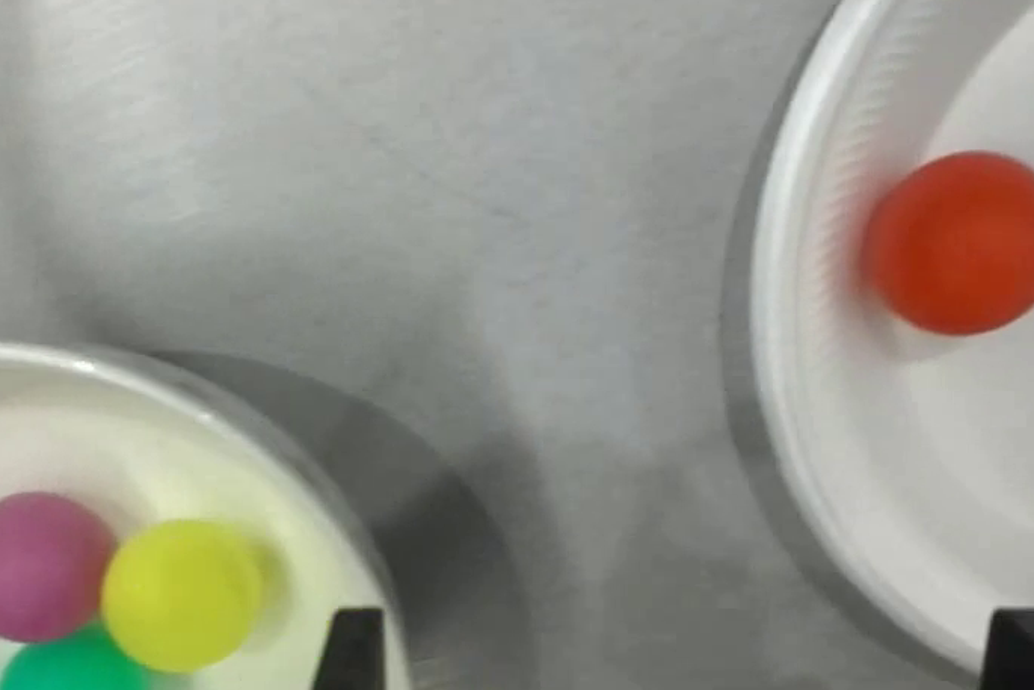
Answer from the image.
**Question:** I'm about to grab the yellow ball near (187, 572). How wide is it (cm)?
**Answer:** 3.9 cm

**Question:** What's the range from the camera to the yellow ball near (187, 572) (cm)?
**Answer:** 28.1 cm

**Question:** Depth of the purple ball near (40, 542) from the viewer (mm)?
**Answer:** 285 mm

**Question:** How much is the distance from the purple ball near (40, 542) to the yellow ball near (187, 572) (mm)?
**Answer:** 40 mm

